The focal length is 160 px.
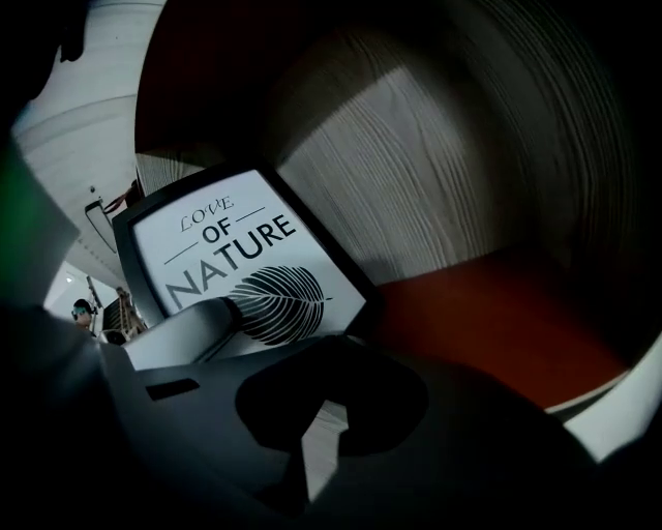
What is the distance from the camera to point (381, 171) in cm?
12.3

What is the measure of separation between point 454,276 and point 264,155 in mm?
246

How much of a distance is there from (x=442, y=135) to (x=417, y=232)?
0.282 ft

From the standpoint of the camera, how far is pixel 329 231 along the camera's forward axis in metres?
0.176

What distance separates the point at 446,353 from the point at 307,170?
0.196 meters

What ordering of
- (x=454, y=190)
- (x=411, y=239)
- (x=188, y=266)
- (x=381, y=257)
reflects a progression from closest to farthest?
(x=188, y=266) → (x=454, y=190) → (x=411, y=239) → (x=381, y=257)

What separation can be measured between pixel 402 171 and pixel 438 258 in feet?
0.287

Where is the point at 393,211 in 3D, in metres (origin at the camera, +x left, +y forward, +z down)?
(-0.055, 0.136, -0.046)

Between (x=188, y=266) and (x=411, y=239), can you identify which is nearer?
(x=188, y=266)

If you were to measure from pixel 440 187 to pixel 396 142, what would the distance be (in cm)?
5.2

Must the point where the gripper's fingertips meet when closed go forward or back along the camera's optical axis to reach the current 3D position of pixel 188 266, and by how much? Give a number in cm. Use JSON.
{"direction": "back", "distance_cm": 2.6}

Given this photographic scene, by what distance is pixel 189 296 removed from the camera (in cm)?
7.5

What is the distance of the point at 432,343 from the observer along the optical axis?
3.37 inches

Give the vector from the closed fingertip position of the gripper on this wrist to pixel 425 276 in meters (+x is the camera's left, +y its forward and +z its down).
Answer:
(-0.100, 0.037, -0.037)

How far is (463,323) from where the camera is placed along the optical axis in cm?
8.1

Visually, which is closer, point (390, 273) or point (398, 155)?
point (398, 155)

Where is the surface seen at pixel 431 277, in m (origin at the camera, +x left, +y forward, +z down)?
(-0.095, 0.137, 0.016)

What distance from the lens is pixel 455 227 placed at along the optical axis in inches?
4.55

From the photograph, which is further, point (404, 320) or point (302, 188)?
point (302, 188)

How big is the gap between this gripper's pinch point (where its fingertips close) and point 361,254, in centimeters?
9.7

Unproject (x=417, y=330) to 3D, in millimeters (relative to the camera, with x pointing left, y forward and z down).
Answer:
(-61, 101, 51)

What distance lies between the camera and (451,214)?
0.113 metres

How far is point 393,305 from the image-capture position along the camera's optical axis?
13.9 cm

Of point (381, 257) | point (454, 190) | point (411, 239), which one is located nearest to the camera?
point (454, 190)

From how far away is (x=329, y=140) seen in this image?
12.6 centimetres

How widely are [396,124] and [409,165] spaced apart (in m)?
0.035

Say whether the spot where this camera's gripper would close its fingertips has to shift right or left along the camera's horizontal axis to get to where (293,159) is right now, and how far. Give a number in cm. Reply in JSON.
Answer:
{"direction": "left", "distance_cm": 3.8}
